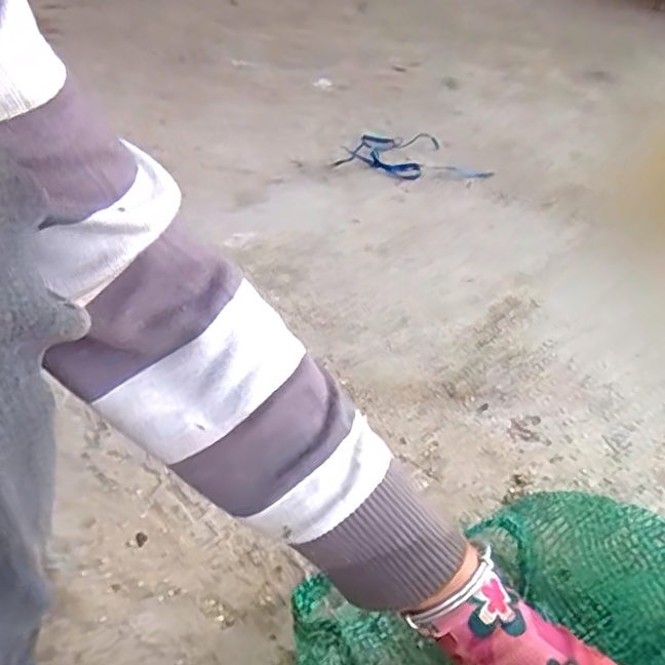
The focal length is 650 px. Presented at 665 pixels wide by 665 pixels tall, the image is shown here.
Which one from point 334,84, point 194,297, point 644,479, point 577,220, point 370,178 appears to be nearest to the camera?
point 194,297

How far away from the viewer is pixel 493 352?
32.18 inches

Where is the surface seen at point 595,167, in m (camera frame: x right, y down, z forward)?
(0.522, -0.326, 1.292)

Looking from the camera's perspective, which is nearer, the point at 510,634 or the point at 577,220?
the point at 510,634

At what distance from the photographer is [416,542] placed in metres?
0.327

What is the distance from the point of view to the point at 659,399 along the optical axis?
79.9 centimetres

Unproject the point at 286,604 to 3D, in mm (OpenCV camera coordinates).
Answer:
(-36, 213, 509)

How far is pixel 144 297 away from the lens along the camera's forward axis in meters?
0.268

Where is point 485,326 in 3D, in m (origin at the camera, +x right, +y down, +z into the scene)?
(0.201, -0.007, 0.852)

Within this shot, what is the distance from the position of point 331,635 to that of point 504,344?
0.518 metres

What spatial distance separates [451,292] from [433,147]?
0.606m

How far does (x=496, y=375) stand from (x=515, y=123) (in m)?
1.000

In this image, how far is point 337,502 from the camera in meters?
0.304

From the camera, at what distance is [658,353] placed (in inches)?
34.15

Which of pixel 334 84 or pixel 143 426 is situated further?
pixel 334 84

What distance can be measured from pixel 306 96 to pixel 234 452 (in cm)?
143.9

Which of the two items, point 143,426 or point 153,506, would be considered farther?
point 153,506

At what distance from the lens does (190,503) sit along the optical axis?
0.585m

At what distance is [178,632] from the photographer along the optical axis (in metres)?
0.477

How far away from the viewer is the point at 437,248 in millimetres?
1042

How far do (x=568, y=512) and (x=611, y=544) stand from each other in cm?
3.8

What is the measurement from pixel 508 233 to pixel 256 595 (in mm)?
766

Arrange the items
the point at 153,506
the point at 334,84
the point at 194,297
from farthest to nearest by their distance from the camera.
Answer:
the point at 334,84, the point at 153,506, the point at 194,297
